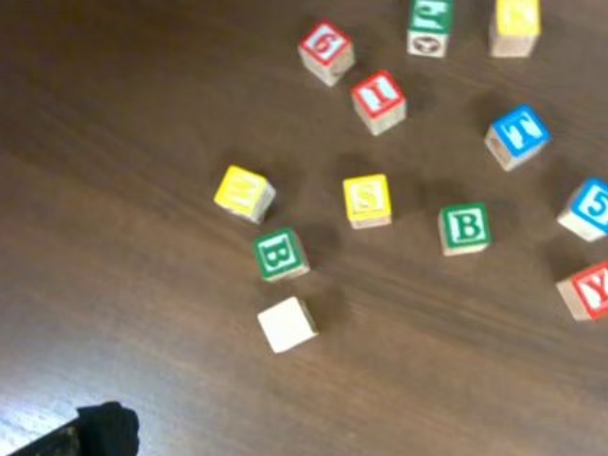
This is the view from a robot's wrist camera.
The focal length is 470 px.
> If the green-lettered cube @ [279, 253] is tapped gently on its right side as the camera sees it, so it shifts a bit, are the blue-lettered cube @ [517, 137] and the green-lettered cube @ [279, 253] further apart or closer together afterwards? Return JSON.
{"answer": "further apart"}
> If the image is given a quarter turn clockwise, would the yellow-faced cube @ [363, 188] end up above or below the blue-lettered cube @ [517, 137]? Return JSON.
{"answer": "above"}
